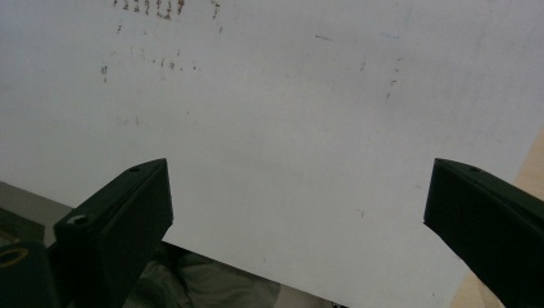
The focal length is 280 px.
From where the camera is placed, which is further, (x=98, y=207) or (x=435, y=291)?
(x=435, y=291)

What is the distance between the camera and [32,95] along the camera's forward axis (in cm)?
29.9

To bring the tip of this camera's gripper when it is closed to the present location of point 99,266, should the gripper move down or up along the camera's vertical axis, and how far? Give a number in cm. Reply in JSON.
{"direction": "down", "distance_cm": 1.8}

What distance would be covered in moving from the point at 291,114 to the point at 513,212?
193 millimetres

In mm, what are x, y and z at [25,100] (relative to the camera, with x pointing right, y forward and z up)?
(-269, 303, 58)

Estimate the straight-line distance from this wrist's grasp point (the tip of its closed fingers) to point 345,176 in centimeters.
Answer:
14.9

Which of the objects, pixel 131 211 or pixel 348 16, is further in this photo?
pixel 348 16

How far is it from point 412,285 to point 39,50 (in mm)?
438

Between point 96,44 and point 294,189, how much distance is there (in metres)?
0.24

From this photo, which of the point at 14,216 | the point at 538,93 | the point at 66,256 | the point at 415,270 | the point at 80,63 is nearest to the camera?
the point at 66,256

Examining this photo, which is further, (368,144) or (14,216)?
(14,216)

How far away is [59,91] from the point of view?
0.29m

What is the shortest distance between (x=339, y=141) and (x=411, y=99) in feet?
0.22

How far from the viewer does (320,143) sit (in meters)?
0.25

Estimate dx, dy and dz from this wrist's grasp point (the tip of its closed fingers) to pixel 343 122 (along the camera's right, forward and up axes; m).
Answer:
(0.053, 0.128, 0.033)

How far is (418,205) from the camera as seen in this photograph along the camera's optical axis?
0.24 meters

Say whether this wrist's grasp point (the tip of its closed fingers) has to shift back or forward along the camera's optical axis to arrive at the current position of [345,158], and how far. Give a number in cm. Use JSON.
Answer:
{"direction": "forward", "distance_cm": 13.4}

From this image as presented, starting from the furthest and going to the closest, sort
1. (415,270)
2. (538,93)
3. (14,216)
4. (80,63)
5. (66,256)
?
(14,216)
(80,63)
(415,270)
(538,93)
(66,256)

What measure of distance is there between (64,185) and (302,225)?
27.2cm

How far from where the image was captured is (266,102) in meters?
0.25

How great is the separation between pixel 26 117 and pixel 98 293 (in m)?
0.35

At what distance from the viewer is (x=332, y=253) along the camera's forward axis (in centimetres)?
26.7

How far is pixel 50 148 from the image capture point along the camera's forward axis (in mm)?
309

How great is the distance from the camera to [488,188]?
73mm

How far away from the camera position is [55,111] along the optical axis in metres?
0.30

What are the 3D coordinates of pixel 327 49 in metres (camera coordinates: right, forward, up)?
(0.047, 0.231, 0.086)

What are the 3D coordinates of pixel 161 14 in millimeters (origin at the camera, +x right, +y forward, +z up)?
(-101, 253, 127)
